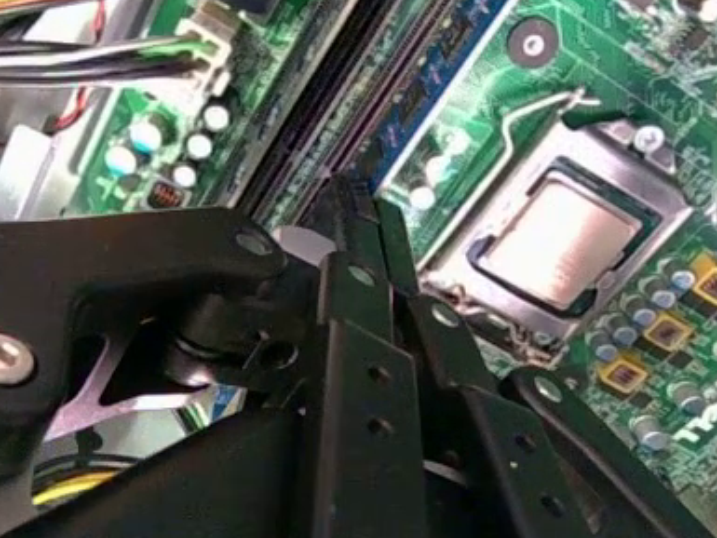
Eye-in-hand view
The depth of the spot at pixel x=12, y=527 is 7 cm.
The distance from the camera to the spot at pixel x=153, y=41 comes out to 14 cm.
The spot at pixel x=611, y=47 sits 18 cm from the camera.
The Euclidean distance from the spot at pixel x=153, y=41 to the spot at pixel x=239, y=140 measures 4 cm.
